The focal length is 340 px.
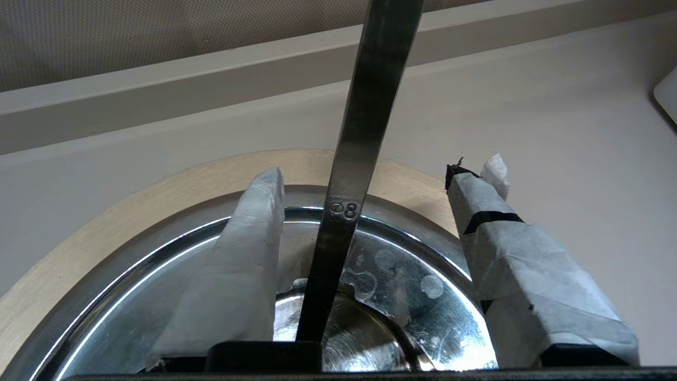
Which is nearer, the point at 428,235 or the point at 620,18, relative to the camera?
the point at 428,235

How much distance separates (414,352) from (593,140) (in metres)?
0.16

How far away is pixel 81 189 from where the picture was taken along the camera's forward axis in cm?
18.0

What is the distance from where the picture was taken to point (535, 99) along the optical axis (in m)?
0.21

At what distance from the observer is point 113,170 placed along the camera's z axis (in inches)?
7.26

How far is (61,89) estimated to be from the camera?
0.17 meters

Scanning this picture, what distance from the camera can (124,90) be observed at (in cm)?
17.5

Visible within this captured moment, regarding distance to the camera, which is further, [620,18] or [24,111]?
[620,18]

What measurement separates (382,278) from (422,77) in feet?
0.42

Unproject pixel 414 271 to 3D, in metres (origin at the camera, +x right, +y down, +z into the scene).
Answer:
(0.035, 0.038, 0.160)

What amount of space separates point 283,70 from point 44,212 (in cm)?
14.6

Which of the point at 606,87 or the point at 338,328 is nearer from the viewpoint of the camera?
the point at 338,328

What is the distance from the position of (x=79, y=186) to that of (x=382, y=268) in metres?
0.17

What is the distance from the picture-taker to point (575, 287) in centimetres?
7.0

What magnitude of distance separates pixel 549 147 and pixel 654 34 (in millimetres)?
131

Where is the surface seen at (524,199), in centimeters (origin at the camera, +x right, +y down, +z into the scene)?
(9.9, 0.4, 18.3)

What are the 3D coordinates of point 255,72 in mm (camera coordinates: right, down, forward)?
(-48, -67, 190)

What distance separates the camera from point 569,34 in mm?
232

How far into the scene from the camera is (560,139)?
198 millimetres

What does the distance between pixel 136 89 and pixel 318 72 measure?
99 millimetres

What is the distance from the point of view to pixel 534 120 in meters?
0.20
